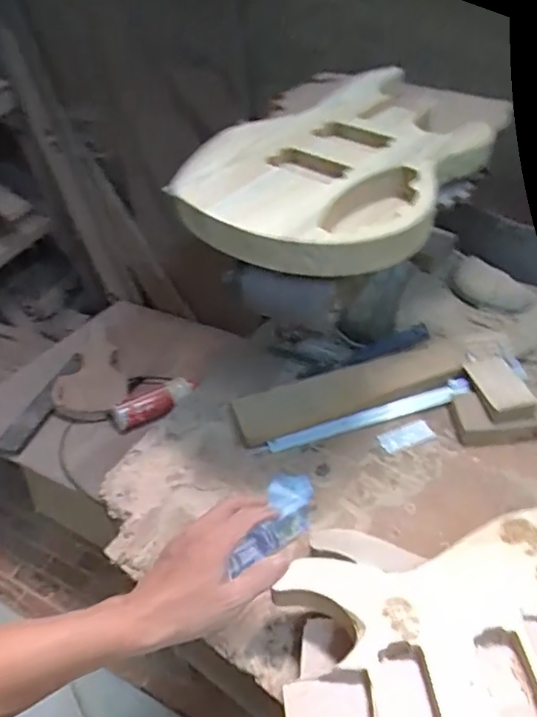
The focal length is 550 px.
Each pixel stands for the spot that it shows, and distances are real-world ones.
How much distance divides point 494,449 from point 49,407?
983 mm

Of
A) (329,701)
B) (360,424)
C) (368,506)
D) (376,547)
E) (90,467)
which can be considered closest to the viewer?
(329,701)

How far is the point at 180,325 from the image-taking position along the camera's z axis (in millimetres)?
1523

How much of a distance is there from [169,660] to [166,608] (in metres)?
0.87

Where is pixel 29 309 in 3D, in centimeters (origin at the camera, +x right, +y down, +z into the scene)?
(-75.5, -15.5, 174.8)

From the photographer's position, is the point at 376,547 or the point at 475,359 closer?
the point at 376,547

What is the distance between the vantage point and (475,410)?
75.0 cm

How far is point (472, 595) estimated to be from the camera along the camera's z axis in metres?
0.52

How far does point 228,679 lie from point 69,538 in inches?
24.04

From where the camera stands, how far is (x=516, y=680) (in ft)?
1.58

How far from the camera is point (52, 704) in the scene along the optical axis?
1.22 meters

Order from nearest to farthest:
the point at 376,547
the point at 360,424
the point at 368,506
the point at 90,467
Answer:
the point at 376,547 < the point at 368,506 < the point at 360,424 < the point at 90,467

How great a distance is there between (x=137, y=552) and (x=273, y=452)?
21.7 cm

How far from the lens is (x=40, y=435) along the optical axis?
1.26 meters

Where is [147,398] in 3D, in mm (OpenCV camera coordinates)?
(-280, 93, 1284)

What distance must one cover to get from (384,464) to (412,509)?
2.76 inches

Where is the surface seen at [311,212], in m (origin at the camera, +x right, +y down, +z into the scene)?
(0.046, -0.154, 0.585)

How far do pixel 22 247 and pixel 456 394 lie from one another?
129.3cm

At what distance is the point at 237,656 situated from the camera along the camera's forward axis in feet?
1.93

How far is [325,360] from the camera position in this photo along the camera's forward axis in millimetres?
857

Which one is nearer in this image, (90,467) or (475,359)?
(475,359)

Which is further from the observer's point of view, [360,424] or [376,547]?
[360,424]

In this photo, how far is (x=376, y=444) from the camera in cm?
76.2
